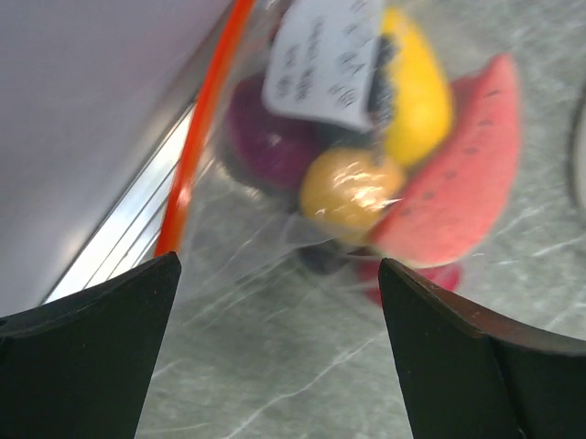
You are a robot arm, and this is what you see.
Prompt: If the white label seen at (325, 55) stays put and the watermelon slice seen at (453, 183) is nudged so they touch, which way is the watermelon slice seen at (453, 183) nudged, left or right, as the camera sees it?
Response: left

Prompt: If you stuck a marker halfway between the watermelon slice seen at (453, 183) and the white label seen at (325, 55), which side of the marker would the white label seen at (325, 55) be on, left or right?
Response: left

